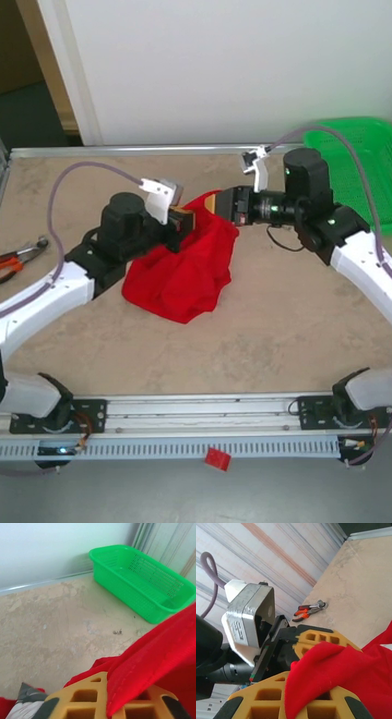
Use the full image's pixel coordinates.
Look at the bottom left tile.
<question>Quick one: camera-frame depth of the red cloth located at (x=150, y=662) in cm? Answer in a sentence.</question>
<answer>The red cloth located at (x=150, y=662) sits about 5.8 centimeters away.</answer>
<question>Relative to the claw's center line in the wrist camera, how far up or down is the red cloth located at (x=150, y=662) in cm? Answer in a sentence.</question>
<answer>Jog 3.3 centimeters up.</answer>
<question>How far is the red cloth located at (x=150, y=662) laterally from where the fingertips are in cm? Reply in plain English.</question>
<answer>1.5 centimeters to the right to line up with the red cloth located at (x=150, y=662).</answer>
